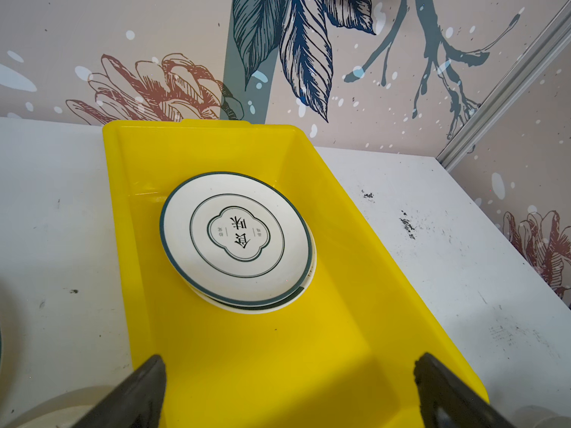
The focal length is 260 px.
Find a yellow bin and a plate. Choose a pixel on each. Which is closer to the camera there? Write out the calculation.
Yellow bin: at (292, 379), depth ~ 25.7 cm
Plate: at (234, 231), depth ~ 30.6 cm
Depths: 25.7 < 30.6
Answer: yellow bin
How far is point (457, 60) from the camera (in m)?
0.54
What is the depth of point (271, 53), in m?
0.42
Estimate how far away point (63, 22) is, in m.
0.31
